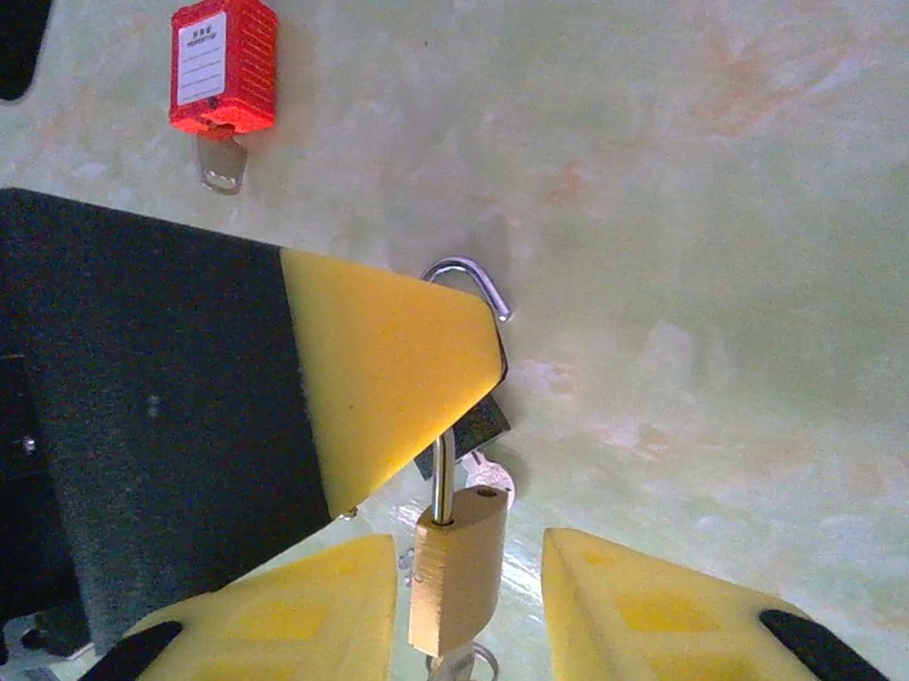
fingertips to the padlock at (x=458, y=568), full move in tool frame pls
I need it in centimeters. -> 0.2 centimetres left, then 0.1 centimetres down, then 0.1 centimetres back.
